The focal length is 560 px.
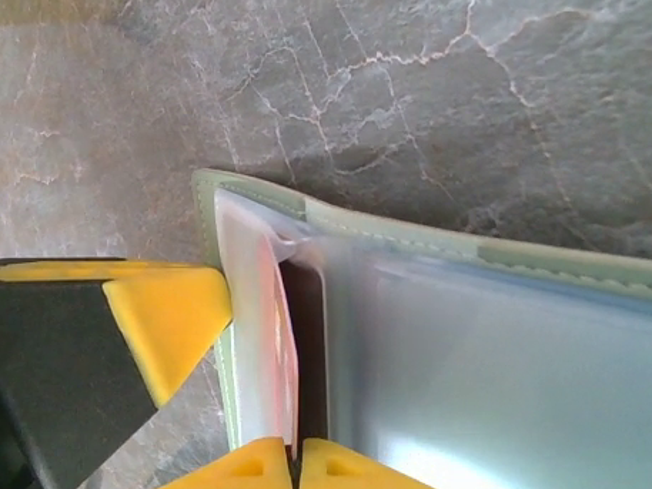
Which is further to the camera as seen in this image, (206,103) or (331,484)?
(206,103)

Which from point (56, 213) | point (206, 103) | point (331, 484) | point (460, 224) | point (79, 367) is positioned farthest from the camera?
point (56, 213)

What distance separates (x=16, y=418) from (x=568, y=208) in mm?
128

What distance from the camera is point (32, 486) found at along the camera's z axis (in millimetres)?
137

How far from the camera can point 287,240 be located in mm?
133

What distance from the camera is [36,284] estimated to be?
0.127m

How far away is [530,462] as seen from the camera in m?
0.098

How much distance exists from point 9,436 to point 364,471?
0.331ft

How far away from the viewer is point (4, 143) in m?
0.300

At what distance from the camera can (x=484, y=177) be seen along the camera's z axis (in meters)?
0.099

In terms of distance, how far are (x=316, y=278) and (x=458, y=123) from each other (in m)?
0.048

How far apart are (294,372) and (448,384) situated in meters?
0.033

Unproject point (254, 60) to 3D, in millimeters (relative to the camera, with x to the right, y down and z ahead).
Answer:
(-17, -44, 134)

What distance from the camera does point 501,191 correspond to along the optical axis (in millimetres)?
98

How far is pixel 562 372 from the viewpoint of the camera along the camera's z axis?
90 mm

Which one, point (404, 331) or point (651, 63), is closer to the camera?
point (651, 63)

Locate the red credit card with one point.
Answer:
(286, 335)

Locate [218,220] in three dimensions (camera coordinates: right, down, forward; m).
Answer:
(-0.032, -0.007, 0.163)
